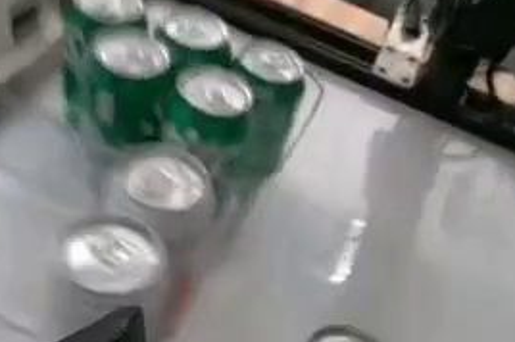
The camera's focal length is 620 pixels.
[request] Is the silver-topped can at (158, 191) too wide to fit in the gripper, which opens to 30 millimetres?
[reply] Yes.
[request] In this photo, which way must the silver-topped can at (158, 191) travel vertically to reach the green can at (129, 62): up or down?
[reply] Up.
[request] Centring the green can at (129, 62) horizontally in the frame: does it need to travel right or left?
[reply] Right.
